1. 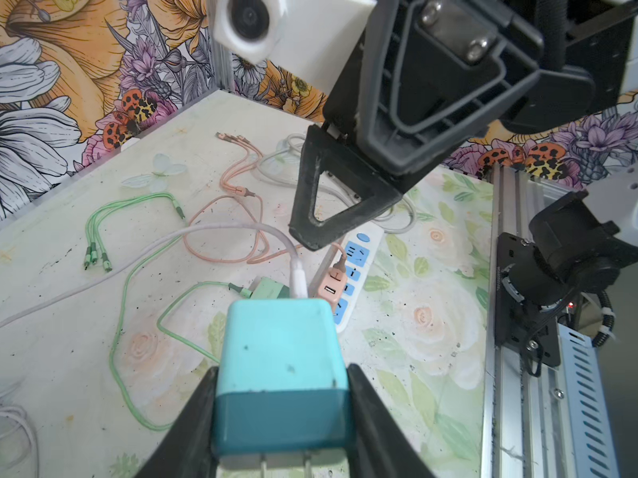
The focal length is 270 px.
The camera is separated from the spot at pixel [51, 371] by 27.4 cm.
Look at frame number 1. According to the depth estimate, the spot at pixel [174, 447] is 6.0 cm from the camera.
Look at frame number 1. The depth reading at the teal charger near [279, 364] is 8.3 cm.
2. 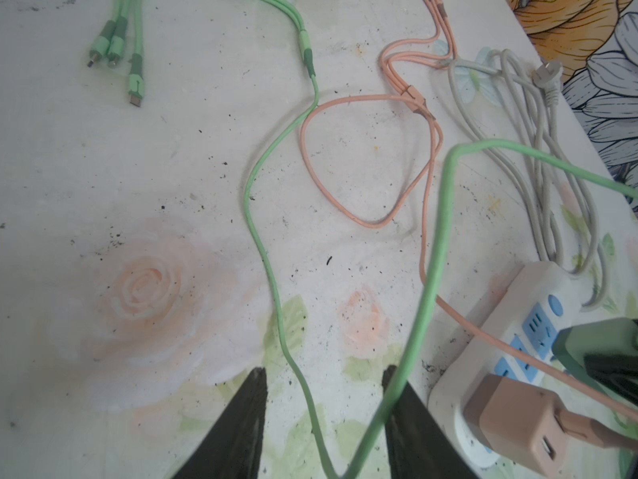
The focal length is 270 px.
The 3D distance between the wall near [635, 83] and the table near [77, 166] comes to 67.1 cm.
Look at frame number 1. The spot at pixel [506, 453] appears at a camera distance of 32.2 cm.
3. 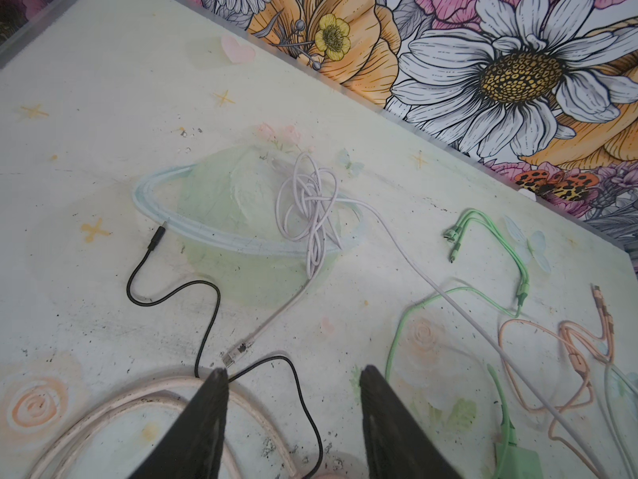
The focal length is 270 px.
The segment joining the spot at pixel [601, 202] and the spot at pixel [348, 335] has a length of 66.5 cm.
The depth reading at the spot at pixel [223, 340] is 25.4 cm.
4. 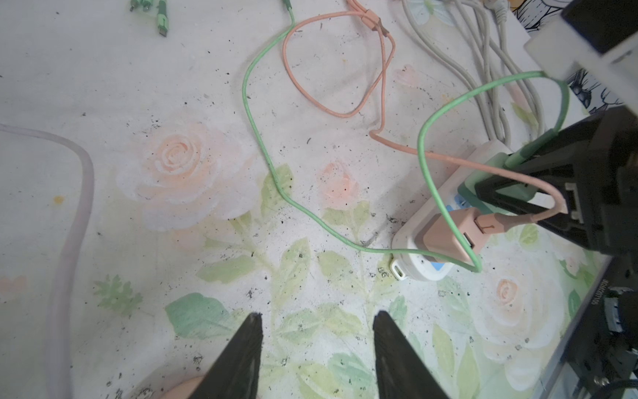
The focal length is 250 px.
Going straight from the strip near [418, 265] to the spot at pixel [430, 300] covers 5.3 cm.
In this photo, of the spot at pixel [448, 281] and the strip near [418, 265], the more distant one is the spot at pixel [448, 281].
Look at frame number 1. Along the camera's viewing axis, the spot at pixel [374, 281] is 41.9 cm out.
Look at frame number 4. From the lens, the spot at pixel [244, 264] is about 21.7 cm away.
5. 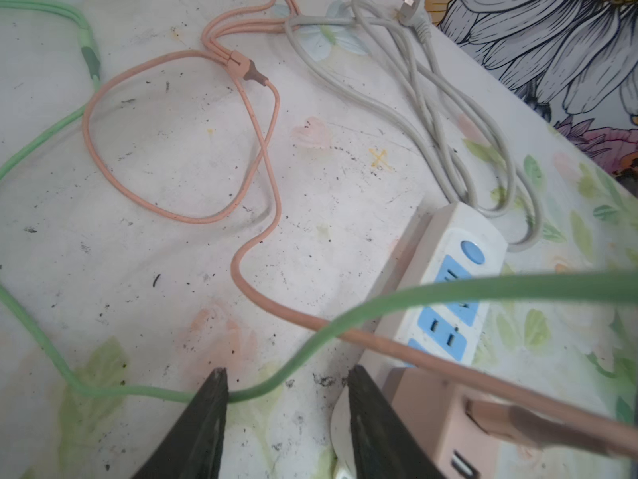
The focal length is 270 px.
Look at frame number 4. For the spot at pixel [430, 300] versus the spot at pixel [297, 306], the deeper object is the spot at pixel [430, 300].
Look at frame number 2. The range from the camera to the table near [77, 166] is 17.3 cm.
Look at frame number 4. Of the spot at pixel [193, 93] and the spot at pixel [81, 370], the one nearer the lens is the spot at pixel [81, 370].
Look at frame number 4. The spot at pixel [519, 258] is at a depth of 29.9 cm.
